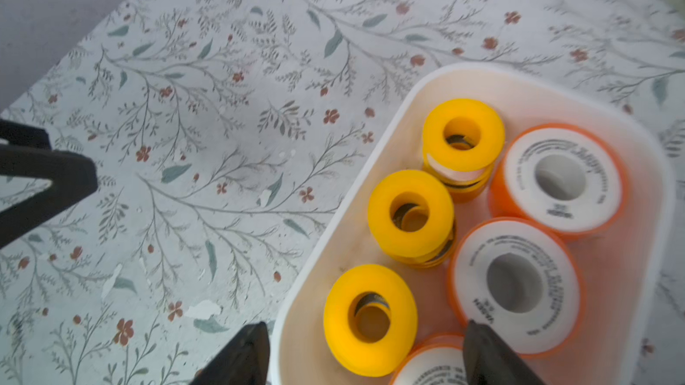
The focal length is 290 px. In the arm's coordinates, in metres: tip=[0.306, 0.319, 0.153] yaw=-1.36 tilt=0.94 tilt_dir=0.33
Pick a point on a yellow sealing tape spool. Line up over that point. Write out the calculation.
Yellow sealing tape spool: pixel (370, 302)
Going straight down, the gripper lands at: (392, 339)
Error right in the image ≈ -0.017 m
Error up in the image ≈ 0.022 m
Image right, in the arm's axes = (cos(yaw), sin(yaw)) = (cos(-1.36), sin(-1.36)) = (0.209, -0.978)
Image up, in the arm's axes = (-sin(yaw), cos(yaw)) = (0.978, 0.209)
Move = error right × image right + error up × image up = -0.017 × (0.209, -0.978) + 0.022 × (0.978, 0.209) = (0.018, 0.021) m
Goal = tip + move = (0.306, 0.319) + (0.018, 0.021) = (0.324, 0.340) m
Length of the move = √(0.018² + 0.021²) = 0.028 m
Lined up before the move (within 0.02 m)? 0.028 ≥ 0.02, so no
